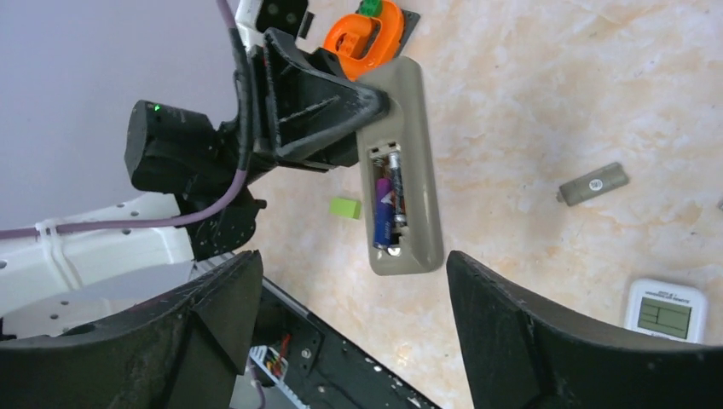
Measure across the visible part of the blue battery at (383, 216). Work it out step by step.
Physical size ≈ 4.3 cm
Opposite edges: (383, 249), (385, 178)
Apparent size = √((385 - 383)² + (249 - 178)²) = 71 px
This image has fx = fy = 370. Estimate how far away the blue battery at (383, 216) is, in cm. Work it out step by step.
Depth = focal length · physical size / apparent size = 370 · 4.3 / 71 = 22.4 cm
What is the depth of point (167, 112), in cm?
29.3
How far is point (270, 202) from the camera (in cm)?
67.3
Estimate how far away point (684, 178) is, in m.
0.317
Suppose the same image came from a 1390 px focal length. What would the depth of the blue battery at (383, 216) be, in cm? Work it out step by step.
Depth = focal length · physical size / apparent size = 1390 · 4.3 / 71 = 84.2 cm
